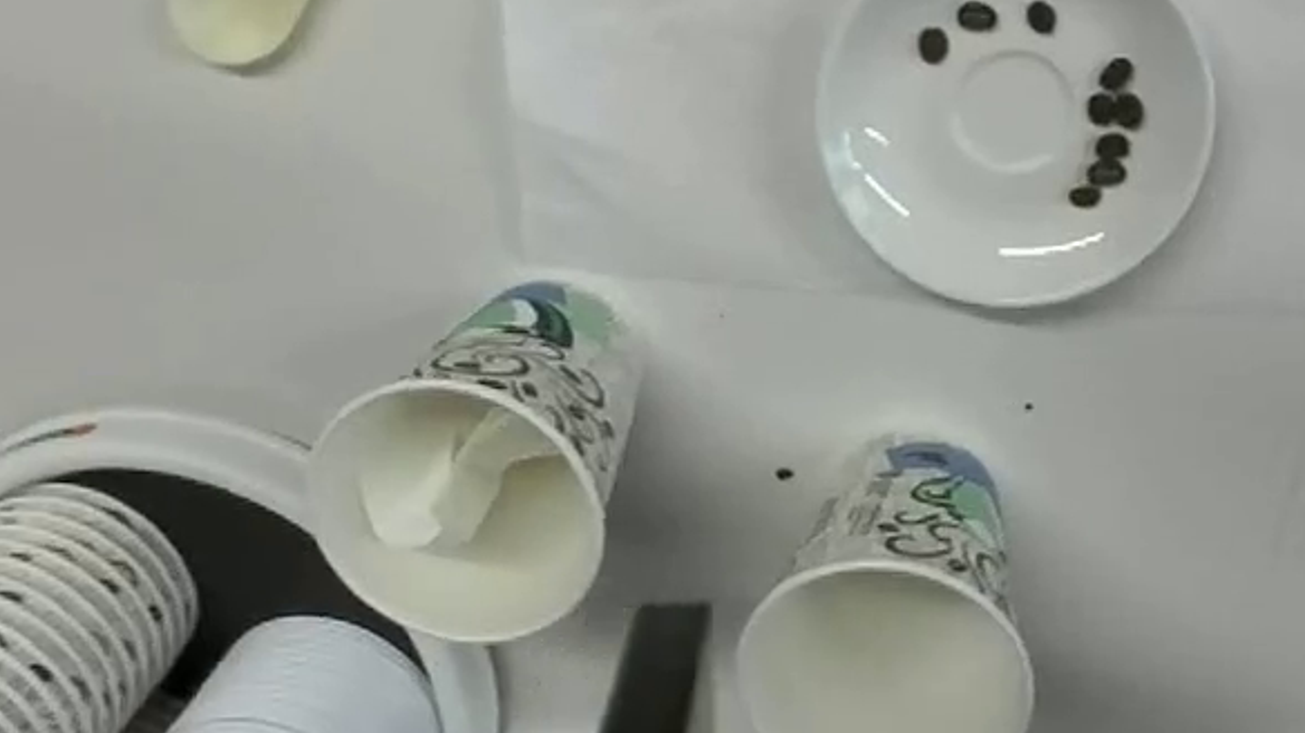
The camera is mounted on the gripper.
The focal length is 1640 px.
**Question:** How wide does the white inner cup at column 486, row 588 measure? A rough figure will do.
**Answer:** 9 cm

**Question:** How much distance separates the camera from the white inner cup at column 486, row 588? A rough figure will do.
**Answer:** 51 cm

